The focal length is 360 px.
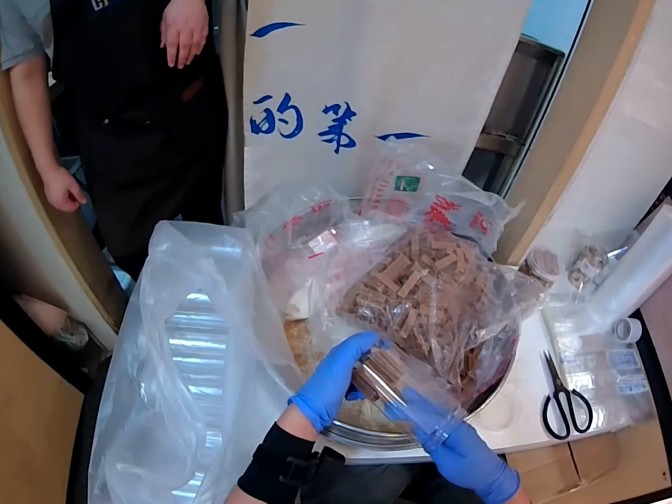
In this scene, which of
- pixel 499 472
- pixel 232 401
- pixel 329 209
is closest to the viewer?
pixel 499 472

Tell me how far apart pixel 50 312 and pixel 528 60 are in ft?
4.576

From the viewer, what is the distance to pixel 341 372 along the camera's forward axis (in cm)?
39.1

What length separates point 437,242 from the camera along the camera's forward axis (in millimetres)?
601

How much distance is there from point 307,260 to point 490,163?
503 millimetres

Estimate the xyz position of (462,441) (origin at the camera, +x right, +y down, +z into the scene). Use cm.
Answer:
(13.6, 20.6, 33.8)

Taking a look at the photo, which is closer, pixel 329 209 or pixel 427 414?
pixel 427 414

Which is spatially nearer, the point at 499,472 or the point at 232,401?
the point at 499,472

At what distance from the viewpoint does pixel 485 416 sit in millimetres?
517

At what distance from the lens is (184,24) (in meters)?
0.485

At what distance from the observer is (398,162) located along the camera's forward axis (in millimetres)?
594

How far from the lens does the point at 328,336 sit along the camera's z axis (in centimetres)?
57.8

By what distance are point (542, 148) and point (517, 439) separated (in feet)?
1.912

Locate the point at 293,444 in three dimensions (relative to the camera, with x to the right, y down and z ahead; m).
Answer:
(-0.053, 0.219, 0.370)

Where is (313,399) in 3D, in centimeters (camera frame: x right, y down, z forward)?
(-2.7, 16.6, 38.4)

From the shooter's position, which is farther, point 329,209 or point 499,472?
point 329,209

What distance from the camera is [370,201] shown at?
0.683 m

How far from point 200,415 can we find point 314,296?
0.831ft

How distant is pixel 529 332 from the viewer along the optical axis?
620mm

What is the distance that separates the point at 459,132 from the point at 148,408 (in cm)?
75.5

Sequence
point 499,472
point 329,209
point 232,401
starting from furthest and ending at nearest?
1. point 329,209
2. point 232,401
3. point 499,472

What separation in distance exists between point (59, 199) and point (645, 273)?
3.897 feet

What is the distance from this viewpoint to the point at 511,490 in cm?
29.6
